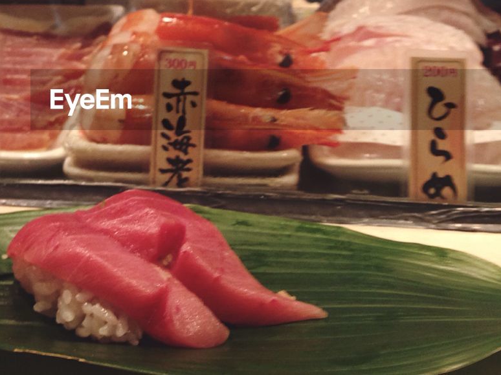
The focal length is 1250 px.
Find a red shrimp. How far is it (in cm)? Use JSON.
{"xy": [220, 126], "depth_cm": 61.1}
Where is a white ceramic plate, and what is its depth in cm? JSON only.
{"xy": [207, 180], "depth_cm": 60.4}
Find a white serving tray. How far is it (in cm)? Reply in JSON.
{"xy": [213, 165], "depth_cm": 60.8}
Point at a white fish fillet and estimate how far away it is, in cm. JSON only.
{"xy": [393, 64], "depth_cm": 63.0}
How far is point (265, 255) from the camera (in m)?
0.53
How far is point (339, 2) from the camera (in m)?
0.74
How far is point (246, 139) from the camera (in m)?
0.61
